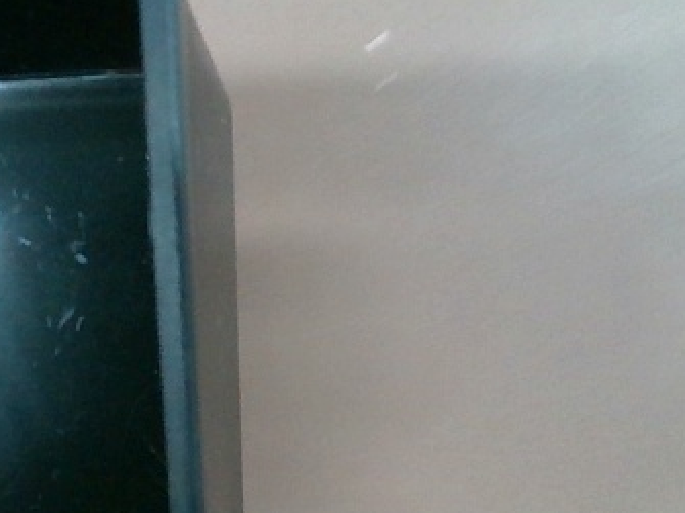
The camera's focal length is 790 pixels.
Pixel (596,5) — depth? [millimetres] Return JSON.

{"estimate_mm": 291}

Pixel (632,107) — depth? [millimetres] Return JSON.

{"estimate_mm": 294}

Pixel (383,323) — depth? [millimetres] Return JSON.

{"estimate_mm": 308}

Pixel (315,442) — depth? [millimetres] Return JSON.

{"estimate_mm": 314}

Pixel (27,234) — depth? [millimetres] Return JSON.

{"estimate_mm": 213}

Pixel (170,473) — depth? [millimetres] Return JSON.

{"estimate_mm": 97}

